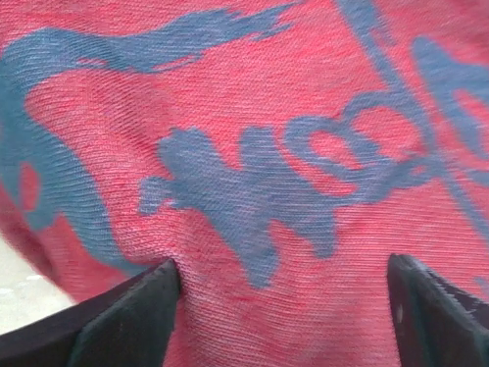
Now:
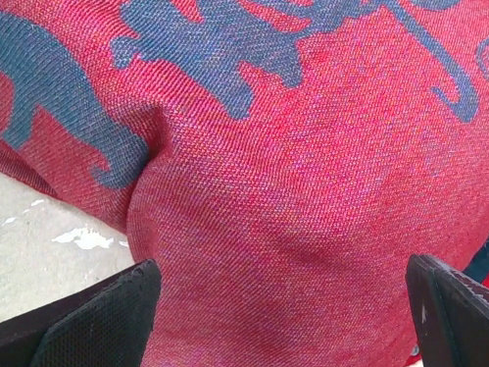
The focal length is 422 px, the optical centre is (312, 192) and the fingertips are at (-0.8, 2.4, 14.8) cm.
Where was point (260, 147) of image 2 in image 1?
[274, 326]
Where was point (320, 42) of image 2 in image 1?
[362, 213]
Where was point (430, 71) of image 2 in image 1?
[478, 257]
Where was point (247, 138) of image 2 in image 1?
[263, 315]
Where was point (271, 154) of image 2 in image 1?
[285, 336]
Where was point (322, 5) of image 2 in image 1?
[372, 172]
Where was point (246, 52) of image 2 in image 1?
[281, 210]
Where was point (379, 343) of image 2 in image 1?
out of view
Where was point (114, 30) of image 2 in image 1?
[146, 168]
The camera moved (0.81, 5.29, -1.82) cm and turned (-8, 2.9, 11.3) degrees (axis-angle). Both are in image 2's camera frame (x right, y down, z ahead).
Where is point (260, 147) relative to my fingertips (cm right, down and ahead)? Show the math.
Match in image 1: (274, 326)
Lens distortion: small
With the camera's turn undone = (274, 326) rotated by (8, -2.9, -11.3) degrees = (275, 271)
Parallax in y = 271 - 147 = 124 px
Pixels from centre = 271 - 192 = 79 px
Depth = (focal length * move down - pixels from centre * move ahead) / parallax = (422 * 5.29 - 79 * (-1.82)) / 124 = (2232.38 - (-143.78)) / 124 = 2376.16 / 124 = 19.2 cm
Right of the camera = (x - centre x) * depth / focal length = (260 - 312) * 19.2 / 422 = -2.4 cm
Down from the camera = (y - centre y) * depth / focal length = (147 - 192) * 19.2 / 422 = -2.0 cm
Offset = (right, down, depth) - fingertips = (-2.4, -2.0, 19.2) - (-0.8, 2.4, 14.8) = (-1.6, -4.4, 4.4) cm
Would the fingertips close on that exact spot? no
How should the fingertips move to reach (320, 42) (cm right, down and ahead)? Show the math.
Match in image 1: (362, 213)
Lens distortion: small
With the camera's turn undone = (362, 213) rotated by (8, -2.9, -11.3) degrees = (338, 146)
Parallax in y = 146 - 42 = 104 px
Pixels from centre = 146 - 192 = -46 px
Depth = (focal length * move down - pixels from centre * move ahead) / parallax = (422 * 5.29 - (-46) * (-1.82)) / 104 = (2232.38 - 83.72) / 104 = 2148.66 / 104 = 20.7 cm
Right of the camera = (x - centre x) * depth / focal length = (320 - 312) * 20.7 / 422 = 0.4 cm
Down from the camera = (y - centre y) * depth / focal length = (42 - 192) * 20.7 / 422 = -7.4 cm
Offset = (right, down, depth) - fingertips = (0.4, -7.4, 20.7) - (-0.8, 2.4, 14.8) = (1.2, -9.8, 5.9) cm
Would the fingertips close on that exact spot? no
